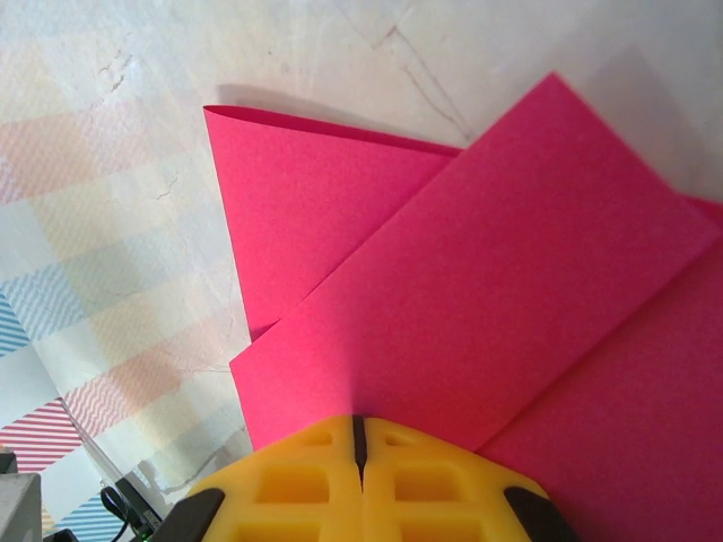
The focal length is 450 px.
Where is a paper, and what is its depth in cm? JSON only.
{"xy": [546, 234], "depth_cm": 4.8}
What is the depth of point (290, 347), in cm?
9.1
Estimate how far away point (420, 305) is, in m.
0.064
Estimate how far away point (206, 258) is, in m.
0.111
